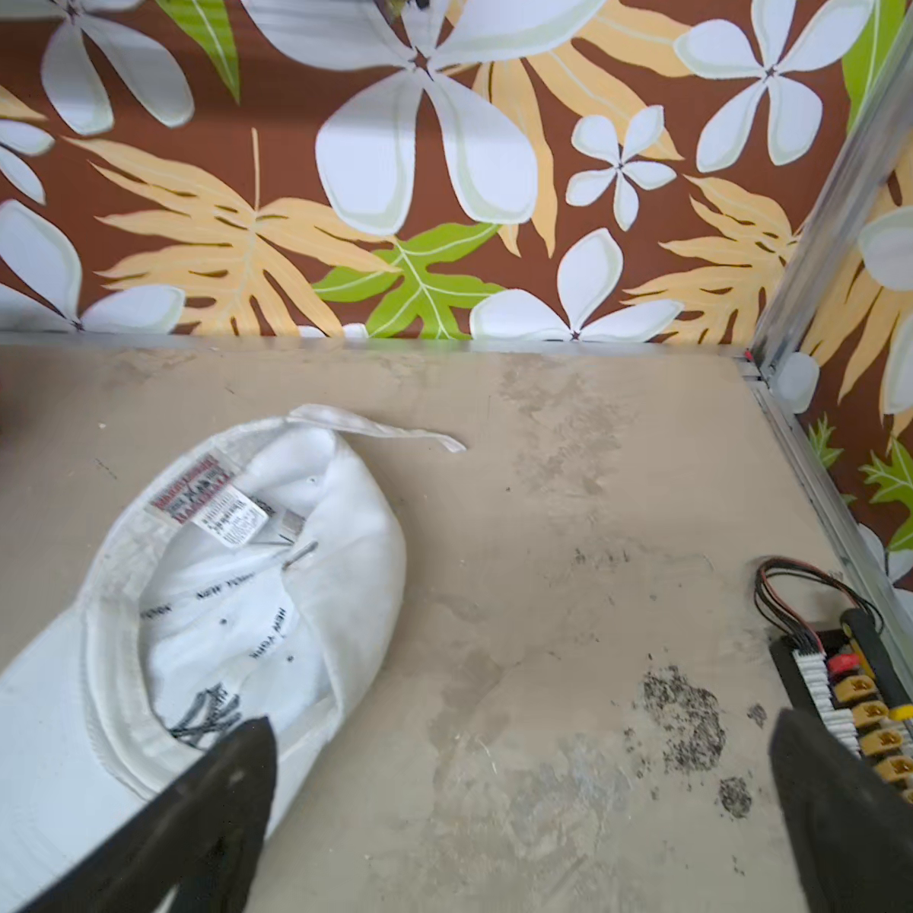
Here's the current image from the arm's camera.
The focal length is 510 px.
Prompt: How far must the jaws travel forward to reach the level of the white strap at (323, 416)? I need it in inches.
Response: 10.9 in

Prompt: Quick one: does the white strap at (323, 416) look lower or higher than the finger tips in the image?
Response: higher

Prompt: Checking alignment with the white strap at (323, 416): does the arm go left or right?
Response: left

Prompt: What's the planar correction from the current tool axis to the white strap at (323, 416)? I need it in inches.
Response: left by 5.7 in, down by 2.1 in

